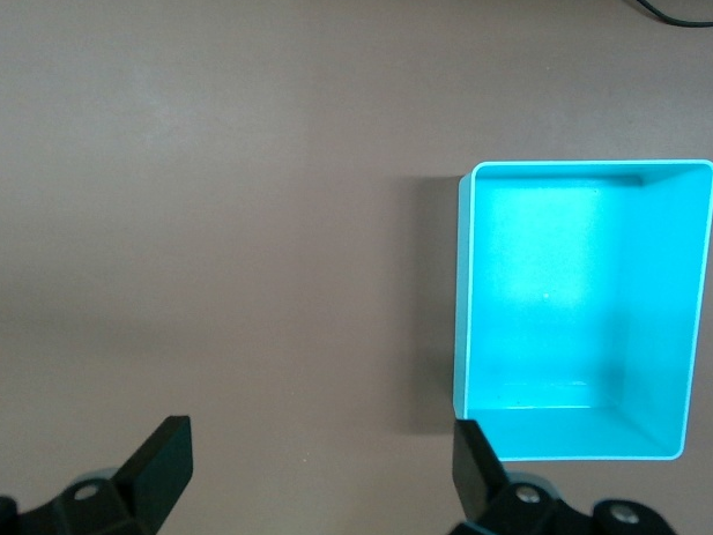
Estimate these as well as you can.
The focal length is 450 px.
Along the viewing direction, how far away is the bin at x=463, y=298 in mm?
About 494 millimeters.

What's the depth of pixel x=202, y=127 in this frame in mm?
About 531 millimeters.

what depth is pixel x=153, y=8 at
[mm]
About 510 millimeters.

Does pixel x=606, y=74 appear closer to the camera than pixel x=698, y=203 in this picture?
No.

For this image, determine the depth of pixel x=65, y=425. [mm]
About 595 millimeters.

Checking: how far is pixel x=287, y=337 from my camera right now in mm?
About 571 millimeters.

